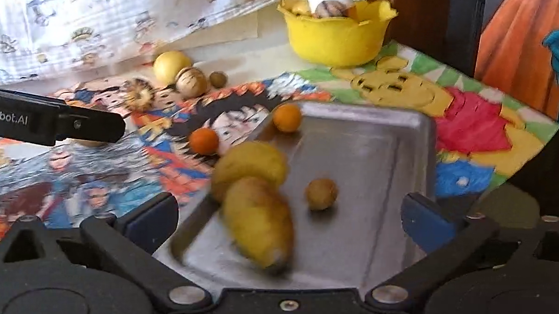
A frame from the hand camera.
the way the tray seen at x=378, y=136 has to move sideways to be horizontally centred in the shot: left.
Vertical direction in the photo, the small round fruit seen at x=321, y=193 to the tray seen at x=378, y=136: up.
